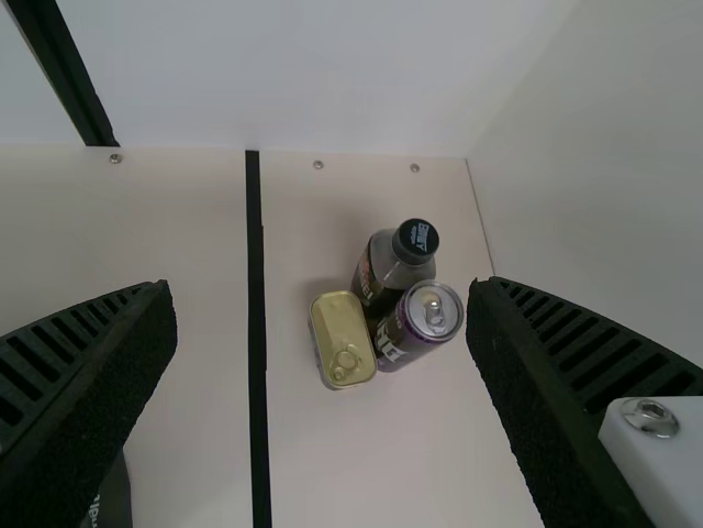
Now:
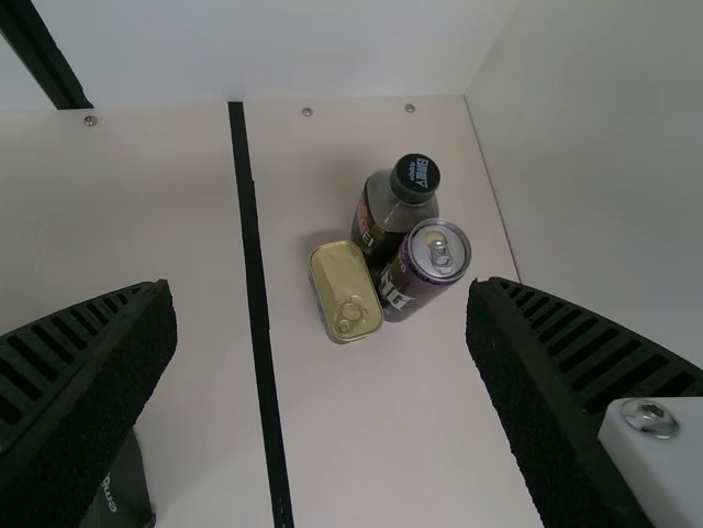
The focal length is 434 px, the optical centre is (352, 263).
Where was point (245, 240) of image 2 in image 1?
[250, 282]
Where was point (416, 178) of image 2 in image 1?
[417, 242]
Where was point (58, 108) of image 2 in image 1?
[87, 144]
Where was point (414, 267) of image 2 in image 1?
[409, 325]
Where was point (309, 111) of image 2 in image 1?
[320, 164]
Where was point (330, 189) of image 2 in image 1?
[334, 239]
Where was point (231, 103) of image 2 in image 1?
[248, 152]
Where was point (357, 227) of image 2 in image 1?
[358, 279]
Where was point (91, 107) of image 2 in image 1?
[118, 146]
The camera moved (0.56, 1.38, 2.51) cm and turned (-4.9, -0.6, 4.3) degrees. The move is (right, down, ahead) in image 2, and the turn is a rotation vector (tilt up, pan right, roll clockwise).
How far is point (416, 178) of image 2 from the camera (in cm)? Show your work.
In image 1: (417, 242)
Lens distortion: small
Corrected for the turn = (417, 242) rotated by (4.9, 0.6, -4.3) degrees = (419, 199)
Disparity in y = 199 − 178 = 21 px
Pixels from centre = 199 − 263 = -64 px
Depth = (focal length × move down − pixels from centre × move ahead) / disparity = (434 × 1.38 − (-64) × 2.51) / 21 = (598.92 − (-160.64)) / 21 = 759.56 / 21 = 36.2 cm
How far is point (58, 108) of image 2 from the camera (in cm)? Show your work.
In image 1: (87, 144)
Lens distortion: small
Corrected for the turn = (87, 144) rotated by (4.9, 0.6, -4.3) degrees = (77, 125)
Disparity in x = 77 − 58 = 19 px
Pixels from centre = 77 − 352 = -275 px
Depth = (focal length × move right − pixels from centre × move ahead) / disparity = (434 × 0.56 − (-275) × 2.51) / 19 = (243.04 − (-690.25)) / 19 = 933.29 / 19 = 49.1 cm
